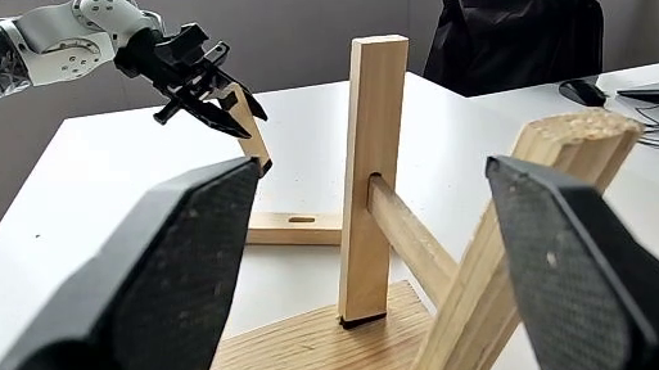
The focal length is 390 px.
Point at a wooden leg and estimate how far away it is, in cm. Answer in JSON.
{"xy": [380, 55], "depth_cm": 26.5}
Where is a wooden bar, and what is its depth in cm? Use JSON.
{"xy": [412, 242], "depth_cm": 23.4}
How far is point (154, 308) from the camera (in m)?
0.06
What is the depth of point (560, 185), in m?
0.08
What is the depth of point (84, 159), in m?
0.60
